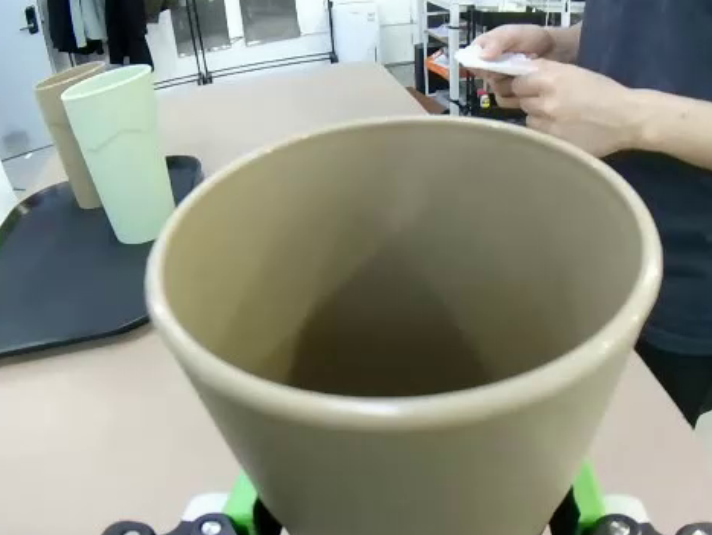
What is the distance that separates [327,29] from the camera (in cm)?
412.8

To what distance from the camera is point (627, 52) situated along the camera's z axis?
0.45m

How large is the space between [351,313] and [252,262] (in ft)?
0.11

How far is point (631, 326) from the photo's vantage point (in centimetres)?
6.2

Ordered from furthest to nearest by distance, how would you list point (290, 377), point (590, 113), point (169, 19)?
point (169, 19) → point (590, 113) → point (290, 377)

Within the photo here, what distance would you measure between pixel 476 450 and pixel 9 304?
20.49 inches

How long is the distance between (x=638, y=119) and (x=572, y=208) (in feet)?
1.19

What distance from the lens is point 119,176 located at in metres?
0.46

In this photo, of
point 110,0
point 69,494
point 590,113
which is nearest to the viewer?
point 69,494

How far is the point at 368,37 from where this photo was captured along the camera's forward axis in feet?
12.93

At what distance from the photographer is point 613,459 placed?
0.27 m

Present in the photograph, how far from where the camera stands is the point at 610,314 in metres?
0.09

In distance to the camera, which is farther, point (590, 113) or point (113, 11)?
point (113, 11)

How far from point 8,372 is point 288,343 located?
370 mm

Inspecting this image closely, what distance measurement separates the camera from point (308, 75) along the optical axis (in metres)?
0.96

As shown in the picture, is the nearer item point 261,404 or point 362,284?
point 261,404

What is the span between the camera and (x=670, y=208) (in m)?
0.45

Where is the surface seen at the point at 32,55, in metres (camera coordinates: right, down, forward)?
(-2.432, -1.608, 3.382)

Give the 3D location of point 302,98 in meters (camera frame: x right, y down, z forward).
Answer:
(-0.087, -0.271, 0.846)

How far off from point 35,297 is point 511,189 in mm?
480

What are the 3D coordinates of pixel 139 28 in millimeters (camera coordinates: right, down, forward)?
(-1596, -1760, 3530)

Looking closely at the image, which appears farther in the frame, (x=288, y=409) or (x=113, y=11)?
(x=113, y=11)

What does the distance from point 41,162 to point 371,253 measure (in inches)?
164.27
